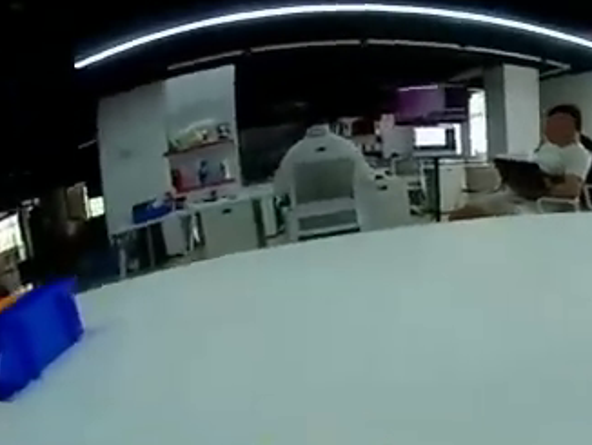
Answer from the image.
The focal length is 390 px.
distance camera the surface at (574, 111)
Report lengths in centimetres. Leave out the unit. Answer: 186
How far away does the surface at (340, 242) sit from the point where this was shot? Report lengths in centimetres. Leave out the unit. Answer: 72
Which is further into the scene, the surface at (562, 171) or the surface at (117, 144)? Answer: surface at (117, 144)
